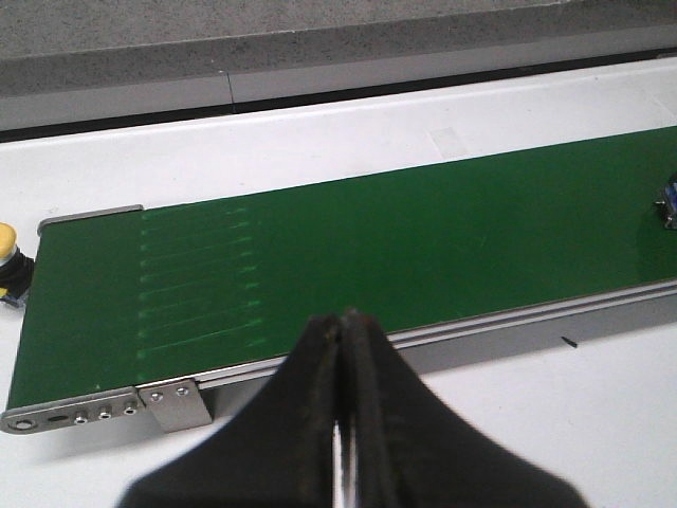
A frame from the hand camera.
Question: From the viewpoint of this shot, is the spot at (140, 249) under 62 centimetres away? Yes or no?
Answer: Yes.

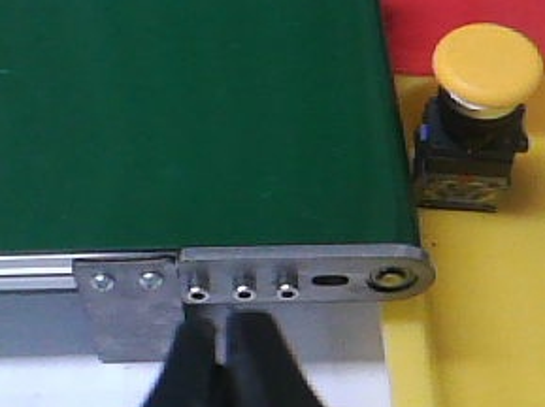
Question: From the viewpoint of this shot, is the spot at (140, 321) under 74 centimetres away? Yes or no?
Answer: Yes.

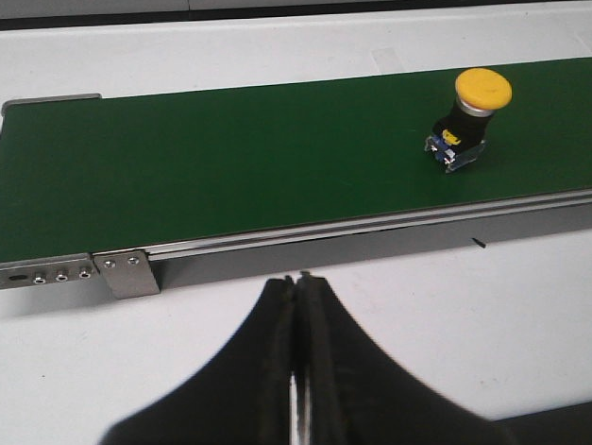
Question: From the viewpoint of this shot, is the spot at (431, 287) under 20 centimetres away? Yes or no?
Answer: No.

